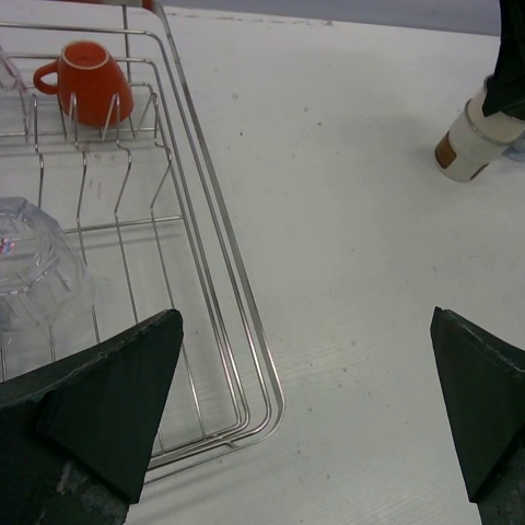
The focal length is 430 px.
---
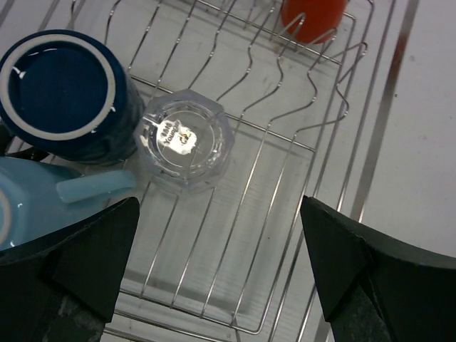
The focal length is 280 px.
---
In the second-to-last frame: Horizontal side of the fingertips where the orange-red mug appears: left
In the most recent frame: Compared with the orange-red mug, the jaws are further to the left in the image.
